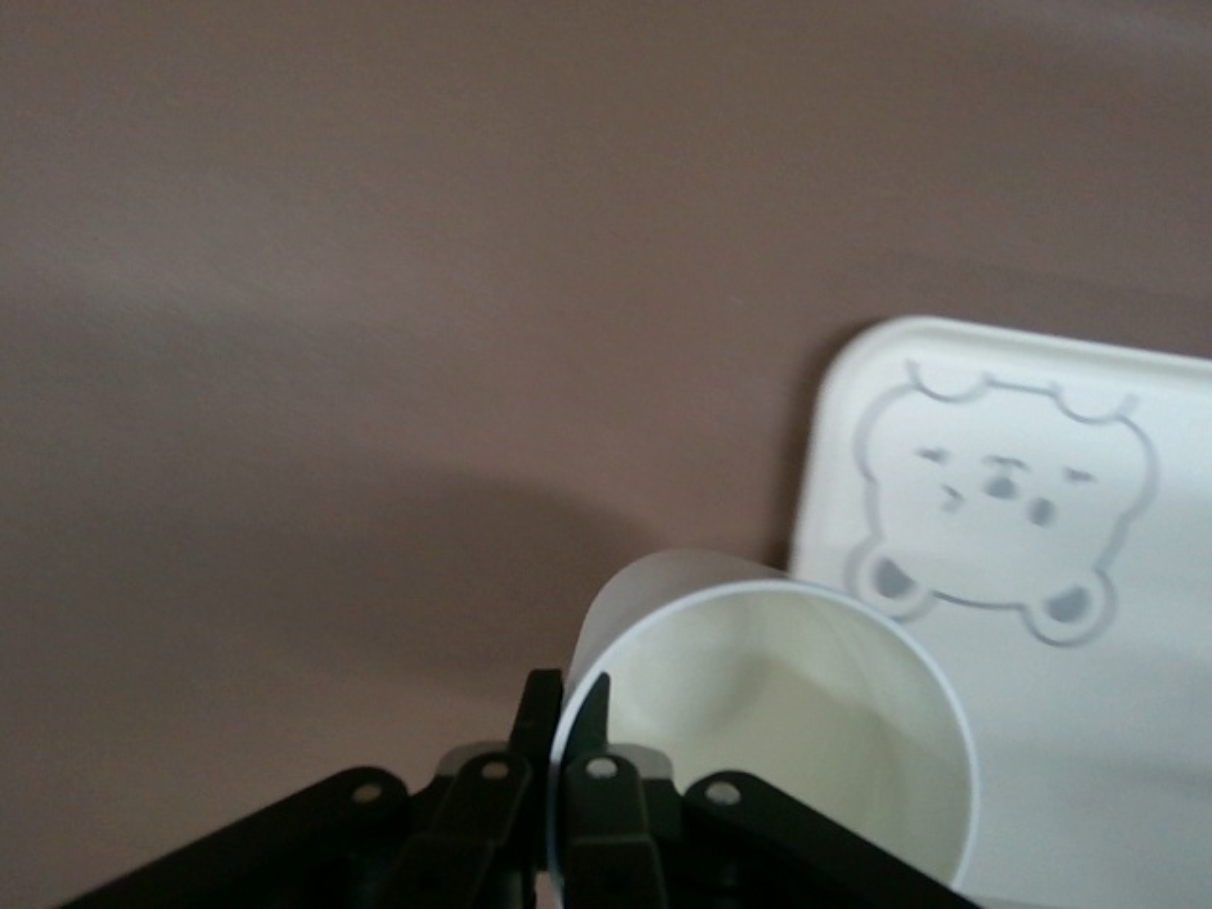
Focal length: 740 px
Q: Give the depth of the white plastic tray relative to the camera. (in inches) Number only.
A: 9.9
